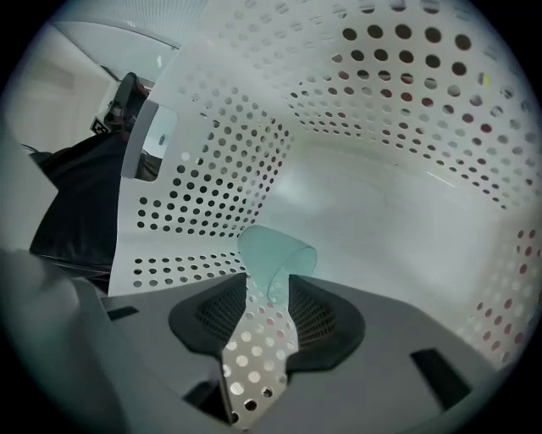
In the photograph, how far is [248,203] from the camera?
199mm

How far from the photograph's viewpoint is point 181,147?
0.355 ft

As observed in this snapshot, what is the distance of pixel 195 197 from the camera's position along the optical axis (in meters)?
0.142

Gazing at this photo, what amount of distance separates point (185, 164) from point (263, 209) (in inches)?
5.45

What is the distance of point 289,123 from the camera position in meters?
0.170

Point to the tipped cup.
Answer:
(273, 254)

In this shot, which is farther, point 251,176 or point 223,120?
point 251,176

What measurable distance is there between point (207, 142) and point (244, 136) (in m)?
0.050

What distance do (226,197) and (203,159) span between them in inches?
2.34

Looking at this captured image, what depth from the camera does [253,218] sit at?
0.712ft

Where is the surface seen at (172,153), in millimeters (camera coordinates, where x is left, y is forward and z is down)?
(101, 104, -63)

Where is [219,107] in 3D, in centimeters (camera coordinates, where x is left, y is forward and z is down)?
(5.8, 11.4, -12.2)

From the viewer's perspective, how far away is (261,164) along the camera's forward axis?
0.186m

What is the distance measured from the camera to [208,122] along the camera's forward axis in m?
0.115

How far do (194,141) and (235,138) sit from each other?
0.052 metres

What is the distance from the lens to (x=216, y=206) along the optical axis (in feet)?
0.548
